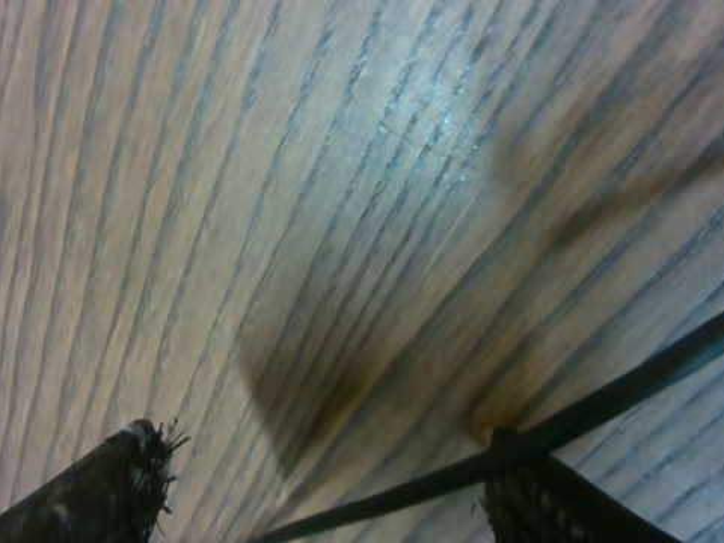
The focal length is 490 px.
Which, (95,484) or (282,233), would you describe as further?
(282,233)

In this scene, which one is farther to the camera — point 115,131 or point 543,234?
point 115,131

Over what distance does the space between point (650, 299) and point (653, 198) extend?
0.019m

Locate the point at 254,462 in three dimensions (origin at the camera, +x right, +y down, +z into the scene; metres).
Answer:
(-0.029, 0.052, 0.132)

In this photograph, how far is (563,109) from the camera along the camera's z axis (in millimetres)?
91

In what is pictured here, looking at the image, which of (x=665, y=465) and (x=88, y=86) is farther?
(x=88, y=86)

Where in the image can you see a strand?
(652,376)

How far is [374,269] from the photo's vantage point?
0.109 metres

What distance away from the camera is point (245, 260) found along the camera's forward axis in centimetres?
11.9

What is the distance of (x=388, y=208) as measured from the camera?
10.5 cm

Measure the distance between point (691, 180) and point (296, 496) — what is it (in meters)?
0.115

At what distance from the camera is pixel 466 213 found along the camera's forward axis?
0.101 meters

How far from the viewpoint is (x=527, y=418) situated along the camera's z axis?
106mm

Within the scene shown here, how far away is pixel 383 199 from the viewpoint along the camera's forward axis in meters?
0.105

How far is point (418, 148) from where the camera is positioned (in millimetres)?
101

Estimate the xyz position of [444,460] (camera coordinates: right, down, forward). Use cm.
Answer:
(1.9, 4.4, 11.4)

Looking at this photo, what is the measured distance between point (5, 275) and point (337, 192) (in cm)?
11.5

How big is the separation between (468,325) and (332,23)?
0.226 ft
